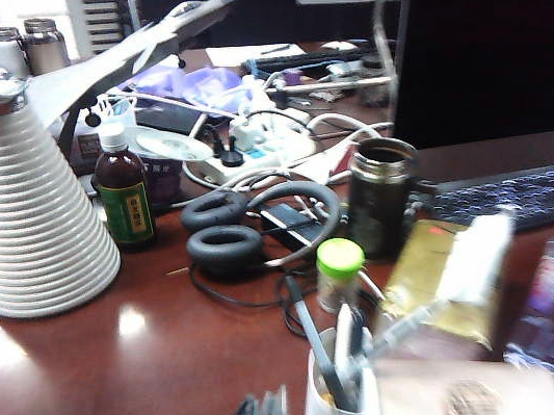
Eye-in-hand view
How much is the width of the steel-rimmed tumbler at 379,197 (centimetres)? 7.5
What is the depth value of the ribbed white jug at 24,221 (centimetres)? 52.1
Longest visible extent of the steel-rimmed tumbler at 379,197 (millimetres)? 162
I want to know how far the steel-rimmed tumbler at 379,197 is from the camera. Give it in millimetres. 585
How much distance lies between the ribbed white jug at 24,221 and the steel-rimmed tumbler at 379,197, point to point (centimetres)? 40.7
